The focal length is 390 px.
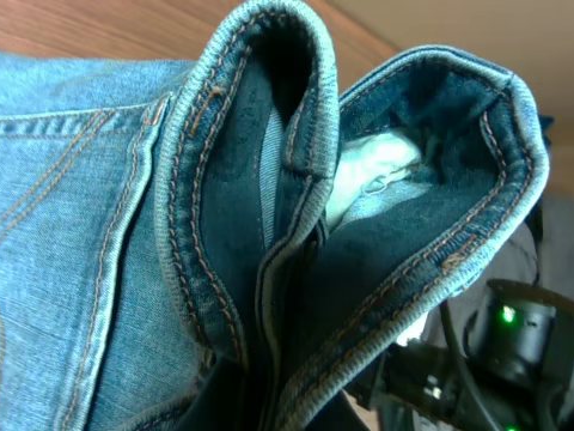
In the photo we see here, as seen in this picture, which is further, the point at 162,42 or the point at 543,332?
the point at 162,42

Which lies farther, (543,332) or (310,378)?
(543,332)

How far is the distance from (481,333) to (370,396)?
0.10 m

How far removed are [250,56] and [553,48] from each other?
538mm

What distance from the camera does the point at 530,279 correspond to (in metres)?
0.69

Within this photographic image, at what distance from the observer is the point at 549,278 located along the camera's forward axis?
72.0 centimetres

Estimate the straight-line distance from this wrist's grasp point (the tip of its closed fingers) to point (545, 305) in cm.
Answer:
24.1

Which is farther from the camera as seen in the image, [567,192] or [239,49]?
[567,192]

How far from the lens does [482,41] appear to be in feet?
1.59

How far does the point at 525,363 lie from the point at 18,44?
41.3 cm

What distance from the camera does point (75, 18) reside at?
286 mm

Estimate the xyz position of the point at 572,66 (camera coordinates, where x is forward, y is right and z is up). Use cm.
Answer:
(51.7, 37.5, 19.6)

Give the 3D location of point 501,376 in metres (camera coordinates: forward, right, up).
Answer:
(0.276, 0.151, -0.114)

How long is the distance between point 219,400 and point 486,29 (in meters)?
0.53

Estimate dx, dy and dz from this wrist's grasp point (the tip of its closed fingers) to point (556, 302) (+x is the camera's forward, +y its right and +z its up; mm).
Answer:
(167, 184, -24)

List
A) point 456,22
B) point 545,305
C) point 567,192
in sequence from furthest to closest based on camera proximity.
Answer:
point 567,192 → point 456,22 → point 545,305

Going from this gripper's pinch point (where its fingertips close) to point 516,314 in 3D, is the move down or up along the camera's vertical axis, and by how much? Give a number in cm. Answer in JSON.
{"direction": "down", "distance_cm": 3.3}

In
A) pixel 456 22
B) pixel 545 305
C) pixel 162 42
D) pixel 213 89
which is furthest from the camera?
pixel 456 22

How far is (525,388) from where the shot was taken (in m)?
0.27

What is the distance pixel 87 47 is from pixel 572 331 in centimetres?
39.3

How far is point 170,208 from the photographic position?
9.1 centimetres

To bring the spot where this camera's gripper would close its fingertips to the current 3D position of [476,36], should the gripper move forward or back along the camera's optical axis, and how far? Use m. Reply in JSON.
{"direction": "forward", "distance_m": 0.382}

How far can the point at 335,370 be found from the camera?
0.232 ft

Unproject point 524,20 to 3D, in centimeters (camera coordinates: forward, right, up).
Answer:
(43.9, 26.6, 21.8)

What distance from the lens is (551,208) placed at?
0.74 metres

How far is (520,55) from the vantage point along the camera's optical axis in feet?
1.66

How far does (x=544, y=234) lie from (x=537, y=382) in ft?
1.82
